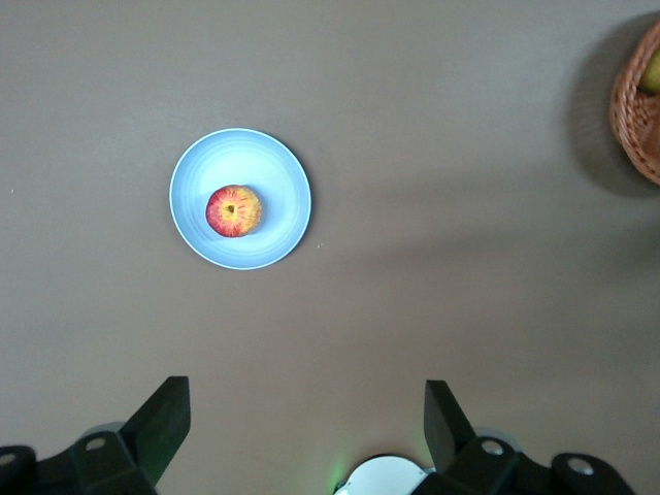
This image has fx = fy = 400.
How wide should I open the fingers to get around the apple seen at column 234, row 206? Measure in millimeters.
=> 71 millimeters
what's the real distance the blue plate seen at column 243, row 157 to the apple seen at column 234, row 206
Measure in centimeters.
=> 8.7 centimeters
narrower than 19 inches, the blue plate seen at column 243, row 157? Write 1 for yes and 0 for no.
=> 1
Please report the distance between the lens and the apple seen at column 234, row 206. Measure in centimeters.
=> 52.2 centimeters
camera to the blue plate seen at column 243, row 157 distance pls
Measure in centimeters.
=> 56.6 centimeters
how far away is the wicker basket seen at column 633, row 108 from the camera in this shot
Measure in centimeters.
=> 54.4 centimeters
